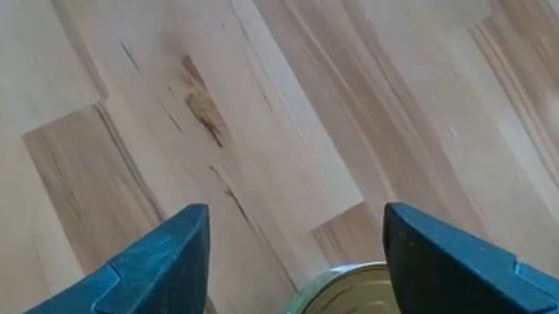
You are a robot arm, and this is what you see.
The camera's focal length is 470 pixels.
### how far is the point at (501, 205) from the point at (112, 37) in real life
~21.6 centimeters.

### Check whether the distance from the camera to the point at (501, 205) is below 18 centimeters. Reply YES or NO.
NO.

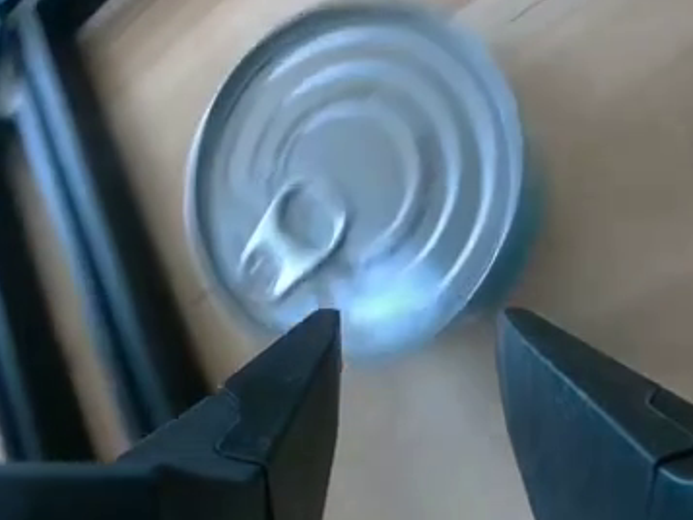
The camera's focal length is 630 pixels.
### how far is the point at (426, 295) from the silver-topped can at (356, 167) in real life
~3.3 centimeters.

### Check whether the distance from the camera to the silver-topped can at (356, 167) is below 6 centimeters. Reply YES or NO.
NO.

